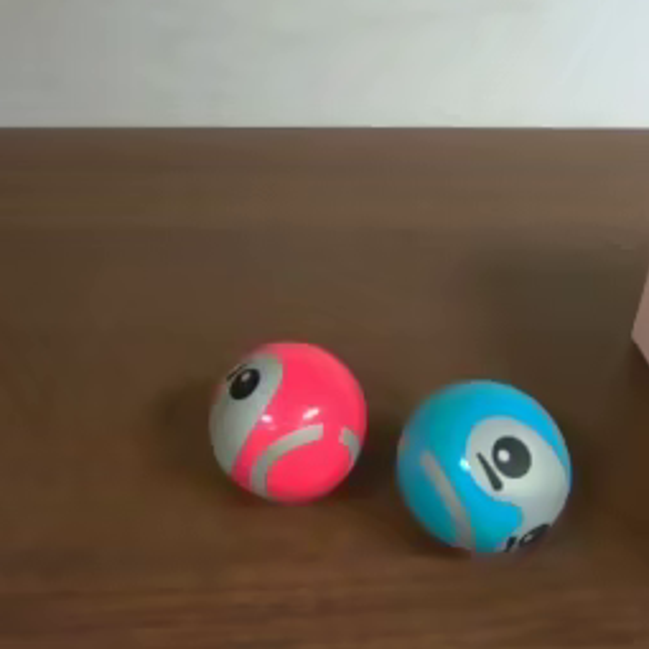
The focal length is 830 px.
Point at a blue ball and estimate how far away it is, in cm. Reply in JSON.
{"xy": [487, 469], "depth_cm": 26.6}
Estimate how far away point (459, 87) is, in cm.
61.7
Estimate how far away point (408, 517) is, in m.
0.306
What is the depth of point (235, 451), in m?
0.287
